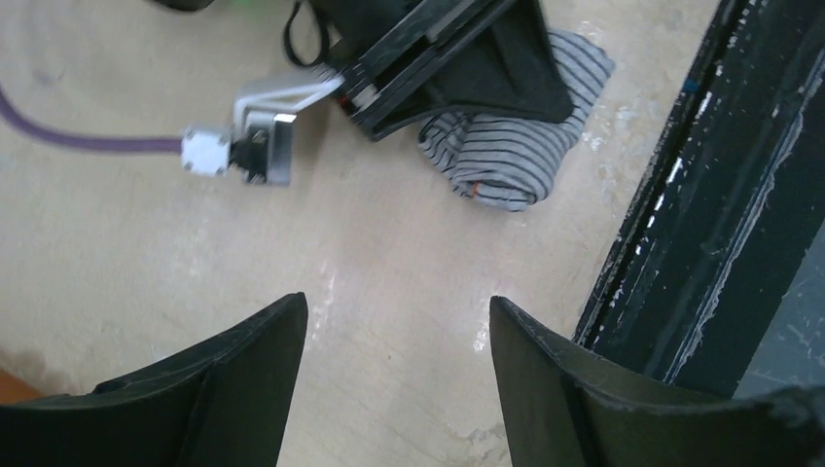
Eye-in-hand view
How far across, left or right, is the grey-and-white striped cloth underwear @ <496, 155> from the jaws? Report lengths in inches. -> 2.0 inches to the right
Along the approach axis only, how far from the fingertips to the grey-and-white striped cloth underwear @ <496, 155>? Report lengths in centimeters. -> 10.5 centimeters
